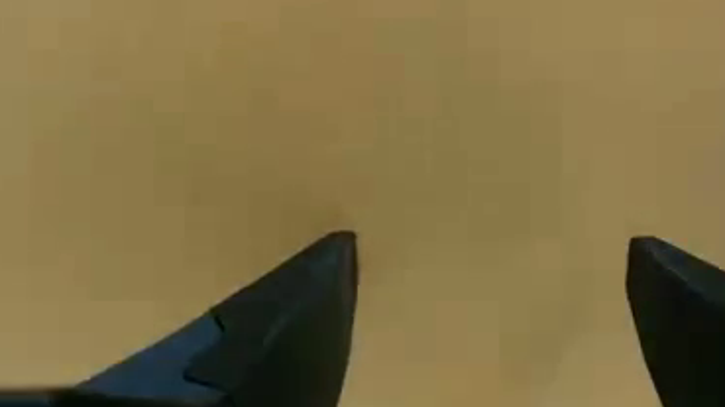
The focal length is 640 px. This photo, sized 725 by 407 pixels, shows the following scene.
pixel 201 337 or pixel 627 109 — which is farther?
pixel 627 109

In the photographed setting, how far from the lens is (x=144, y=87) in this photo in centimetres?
10.1

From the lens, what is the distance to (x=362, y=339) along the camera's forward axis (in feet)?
0.43

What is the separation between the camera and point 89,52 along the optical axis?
3.83 inches

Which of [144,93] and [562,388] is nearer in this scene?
[144,93]

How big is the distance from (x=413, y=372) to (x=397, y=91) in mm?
63

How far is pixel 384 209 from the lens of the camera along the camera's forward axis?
0.379ft

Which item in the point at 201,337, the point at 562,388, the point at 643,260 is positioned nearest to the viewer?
the point at 201,337

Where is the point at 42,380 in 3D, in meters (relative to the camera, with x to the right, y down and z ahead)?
(-0.059, 0.033, 0.129)

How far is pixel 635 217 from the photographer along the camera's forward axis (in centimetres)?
12.0

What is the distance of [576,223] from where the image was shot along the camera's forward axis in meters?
0.12

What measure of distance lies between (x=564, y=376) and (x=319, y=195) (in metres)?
0.07

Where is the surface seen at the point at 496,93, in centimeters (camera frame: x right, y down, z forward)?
(2.3, -1.9, 10.5)

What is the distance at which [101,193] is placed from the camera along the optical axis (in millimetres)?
110

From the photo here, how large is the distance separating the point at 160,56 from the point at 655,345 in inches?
3.36

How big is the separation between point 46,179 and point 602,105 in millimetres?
94

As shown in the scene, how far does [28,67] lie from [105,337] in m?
0.05

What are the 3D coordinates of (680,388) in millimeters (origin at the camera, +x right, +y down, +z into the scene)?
(44, 25, 85)

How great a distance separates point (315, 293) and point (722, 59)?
83mm

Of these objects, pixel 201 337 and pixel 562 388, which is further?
pixel 562 388

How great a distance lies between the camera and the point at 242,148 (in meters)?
0.11

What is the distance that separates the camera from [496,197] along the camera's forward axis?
0.12 m

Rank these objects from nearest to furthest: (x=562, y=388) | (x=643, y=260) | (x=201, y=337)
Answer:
(x=201, y=337) < (x=643, y=260) < (x=562, y=388)
